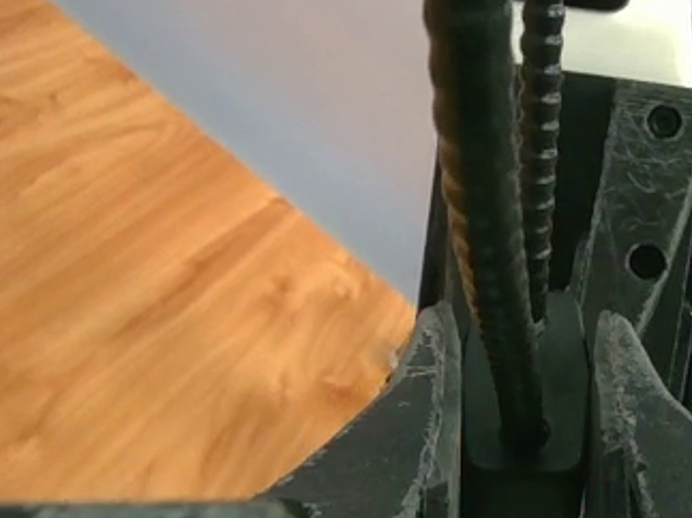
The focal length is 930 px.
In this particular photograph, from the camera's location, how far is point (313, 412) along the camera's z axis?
68.9 centimetres

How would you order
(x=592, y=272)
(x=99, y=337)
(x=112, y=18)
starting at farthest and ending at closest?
(x=112, y=18), (x=99, y=337), (x=592, y=272)

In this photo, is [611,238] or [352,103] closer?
[611,238]

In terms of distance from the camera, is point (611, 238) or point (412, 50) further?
point (412, 50)

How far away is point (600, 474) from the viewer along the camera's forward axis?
0.289 feet

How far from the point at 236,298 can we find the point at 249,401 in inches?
3.77

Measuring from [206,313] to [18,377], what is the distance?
151 millimetres

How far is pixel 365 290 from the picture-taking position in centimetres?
82.8

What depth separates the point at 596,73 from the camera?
0.203 metres

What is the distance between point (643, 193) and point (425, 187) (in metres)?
0.680

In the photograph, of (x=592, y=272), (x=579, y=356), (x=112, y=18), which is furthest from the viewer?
(x=112, y=18)

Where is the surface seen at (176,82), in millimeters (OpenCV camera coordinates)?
(-152, -166, 912)

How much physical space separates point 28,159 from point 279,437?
10.37 inches

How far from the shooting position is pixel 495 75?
2.80 inches

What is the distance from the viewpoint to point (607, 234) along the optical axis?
185 millimetres

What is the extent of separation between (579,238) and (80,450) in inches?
16.77

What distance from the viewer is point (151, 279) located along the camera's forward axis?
2.268 feet

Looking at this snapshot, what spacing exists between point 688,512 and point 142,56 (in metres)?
0.894

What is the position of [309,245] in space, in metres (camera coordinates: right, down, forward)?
(-0.027, -0.012, 0.824)

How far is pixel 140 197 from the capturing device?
29.18 inches

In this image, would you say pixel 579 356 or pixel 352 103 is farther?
pixel 352 103

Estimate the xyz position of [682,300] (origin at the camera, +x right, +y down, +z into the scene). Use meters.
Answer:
(0.072, 0.009, 0.191)

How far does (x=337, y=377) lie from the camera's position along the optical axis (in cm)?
72.8
